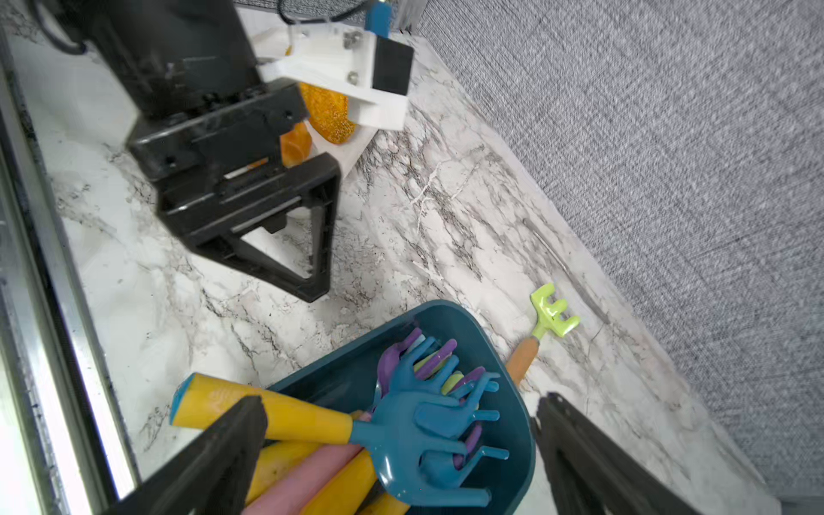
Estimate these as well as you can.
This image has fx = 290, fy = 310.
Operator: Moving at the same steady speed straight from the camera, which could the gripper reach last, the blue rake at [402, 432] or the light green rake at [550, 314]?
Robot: the light green rake
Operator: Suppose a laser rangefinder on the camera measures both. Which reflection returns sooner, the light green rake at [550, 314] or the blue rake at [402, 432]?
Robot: the blue rake
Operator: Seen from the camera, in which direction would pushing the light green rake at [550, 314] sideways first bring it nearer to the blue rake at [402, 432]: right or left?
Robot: left
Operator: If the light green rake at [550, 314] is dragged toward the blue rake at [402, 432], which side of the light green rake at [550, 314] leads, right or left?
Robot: left
